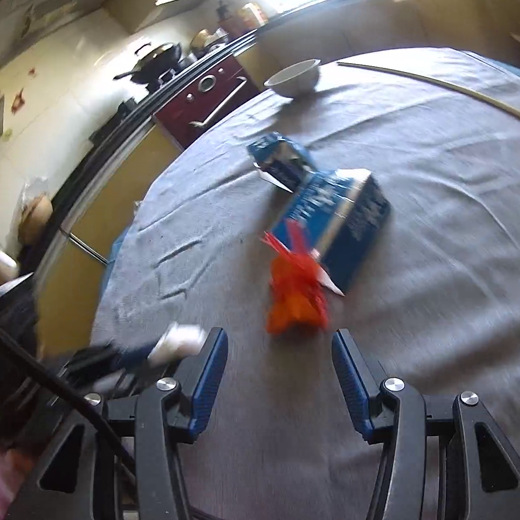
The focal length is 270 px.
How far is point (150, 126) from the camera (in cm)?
64.2
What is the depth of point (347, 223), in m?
0.180
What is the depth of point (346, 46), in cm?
99.3
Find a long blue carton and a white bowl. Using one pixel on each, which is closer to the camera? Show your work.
Long blue carton: pixel (340, 208), depth ≈ 18.3 cm
White bowl: pixel (297, 80), depth ≈ 39.1 cm
Depths: 18.3 < 39.1
Closer to the camera: long blue carton
